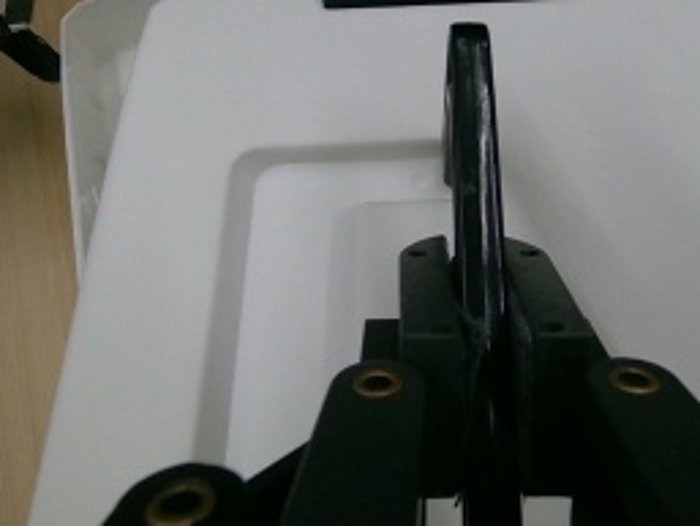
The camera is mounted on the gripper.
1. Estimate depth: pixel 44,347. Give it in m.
0.390 meters.
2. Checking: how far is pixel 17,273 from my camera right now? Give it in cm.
41.5 centimeters.
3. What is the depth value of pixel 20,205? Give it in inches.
17.2 inches.
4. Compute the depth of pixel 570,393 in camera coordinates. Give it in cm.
7.1 centimeters.
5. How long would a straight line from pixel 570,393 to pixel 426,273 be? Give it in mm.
30 millimeters.
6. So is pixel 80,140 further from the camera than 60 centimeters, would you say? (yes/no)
No.
